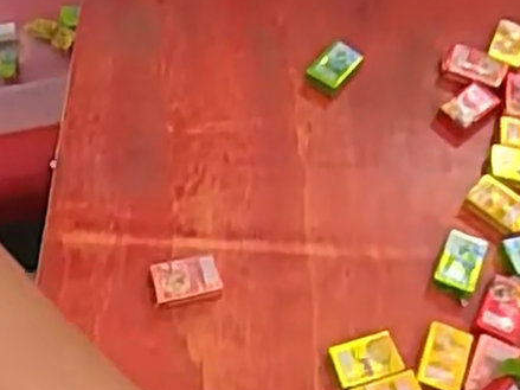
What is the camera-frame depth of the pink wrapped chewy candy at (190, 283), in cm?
33.3
